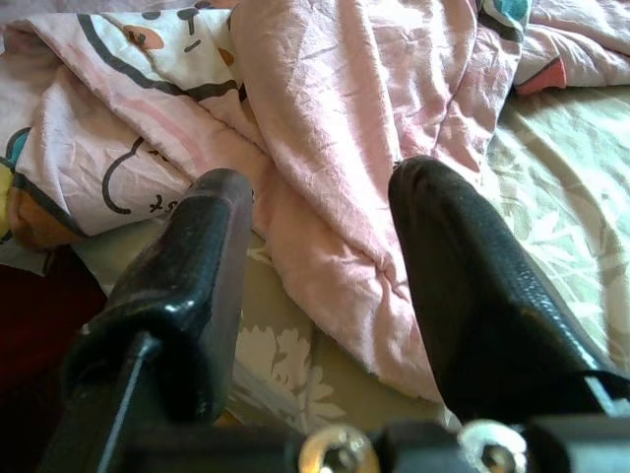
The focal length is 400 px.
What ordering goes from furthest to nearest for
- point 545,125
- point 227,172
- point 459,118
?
point 545,125, point 459,118, point 227,172

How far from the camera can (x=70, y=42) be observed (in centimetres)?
29.8

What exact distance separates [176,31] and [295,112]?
152mm

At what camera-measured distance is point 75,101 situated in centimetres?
29.6

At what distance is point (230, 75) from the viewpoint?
30.9 centimetres

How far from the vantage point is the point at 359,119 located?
27.4cm

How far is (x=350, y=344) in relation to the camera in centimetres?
23.7

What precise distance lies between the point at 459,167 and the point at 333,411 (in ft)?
0.681

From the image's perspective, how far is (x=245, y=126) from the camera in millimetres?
292

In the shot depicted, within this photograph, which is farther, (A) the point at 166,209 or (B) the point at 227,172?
(A) the point at 166,209

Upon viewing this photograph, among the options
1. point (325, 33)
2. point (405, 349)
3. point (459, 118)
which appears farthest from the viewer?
point (459, 118)

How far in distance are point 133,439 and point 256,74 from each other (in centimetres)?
27.1

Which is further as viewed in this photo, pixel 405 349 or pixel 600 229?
pixel 600 229

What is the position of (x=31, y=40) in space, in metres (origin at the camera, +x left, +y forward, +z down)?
(0.219, 0.312, -0.150)

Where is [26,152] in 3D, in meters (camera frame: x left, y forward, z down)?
(0.202, 0.281, -0.056)

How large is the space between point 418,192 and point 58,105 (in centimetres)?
30.9

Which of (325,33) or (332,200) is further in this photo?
(325,33)

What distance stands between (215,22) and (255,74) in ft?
0.304

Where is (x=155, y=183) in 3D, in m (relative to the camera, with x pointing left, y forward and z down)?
(0.112, 0.285, -0.034)

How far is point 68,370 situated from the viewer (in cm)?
6.2

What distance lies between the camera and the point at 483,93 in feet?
1.037

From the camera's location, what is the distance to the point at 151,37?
1.050ft
